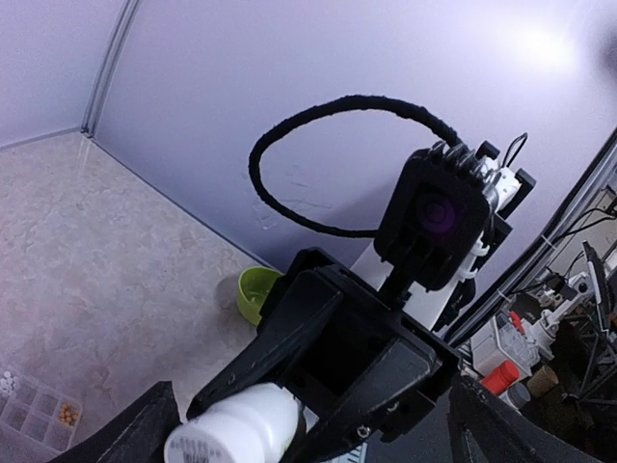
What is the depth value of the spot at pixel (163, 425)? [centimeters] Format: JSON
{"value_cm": 7.3}
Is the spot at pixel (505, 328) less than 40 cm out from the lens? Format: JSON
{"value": false}
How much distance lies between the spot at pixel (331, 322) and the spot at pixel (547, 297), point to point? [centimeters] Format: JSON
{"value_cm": 124.4}
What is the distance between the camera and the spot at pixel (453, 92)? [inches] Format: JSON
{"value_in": 21.0}
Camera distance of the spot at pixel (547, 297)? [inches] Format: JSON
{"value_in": 40.3}
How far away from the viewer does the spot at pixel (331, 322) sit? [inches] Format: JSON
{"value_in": 5.8}
